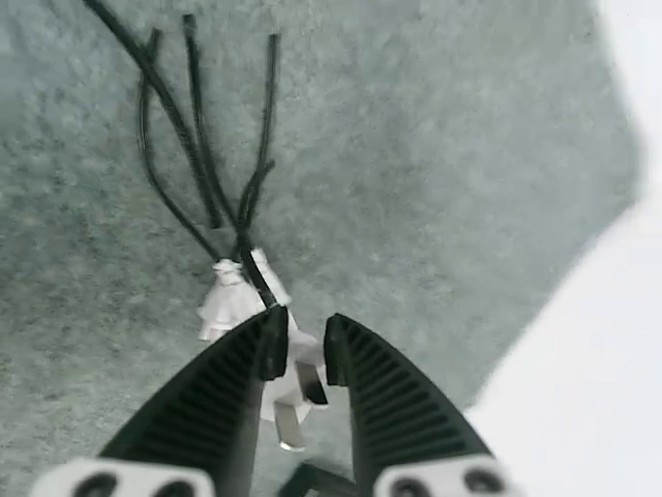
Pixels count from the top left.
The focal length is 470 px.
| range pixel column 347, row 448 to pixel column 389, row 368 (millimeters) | 307 |
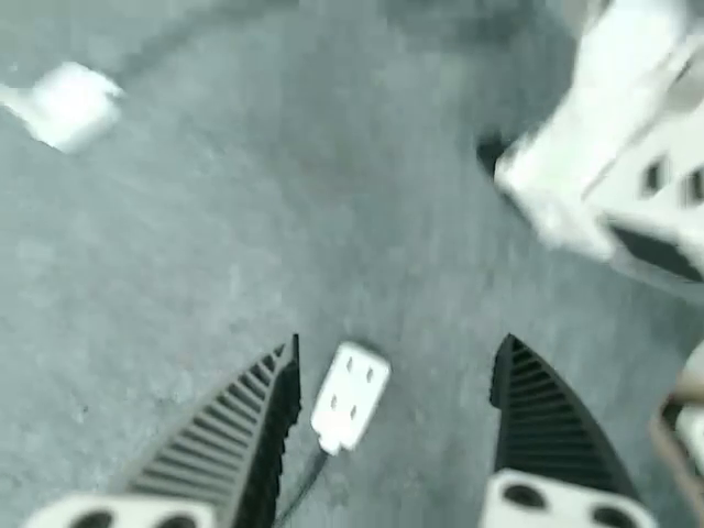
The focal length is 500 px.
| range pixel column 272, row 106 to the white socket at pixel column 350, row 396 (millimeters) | 189 |
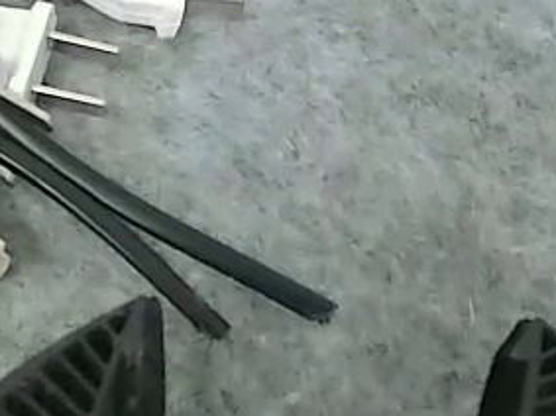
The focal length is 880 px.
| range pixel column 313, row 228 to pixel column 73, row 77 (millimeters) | 60 |
